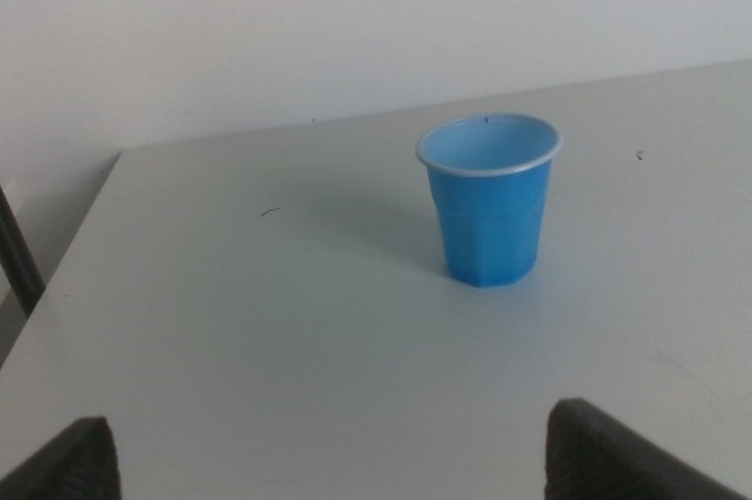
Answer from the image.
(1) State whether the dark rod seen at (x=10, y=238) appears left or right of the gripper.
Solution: left
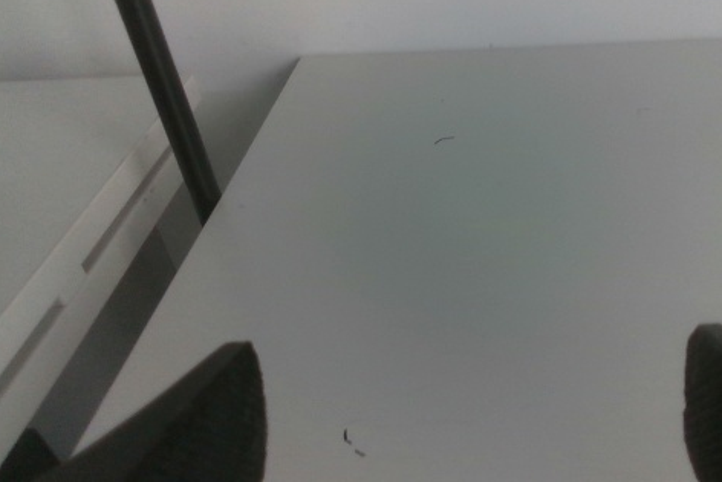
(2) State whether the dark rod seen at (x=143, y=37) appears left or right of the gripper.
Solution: left
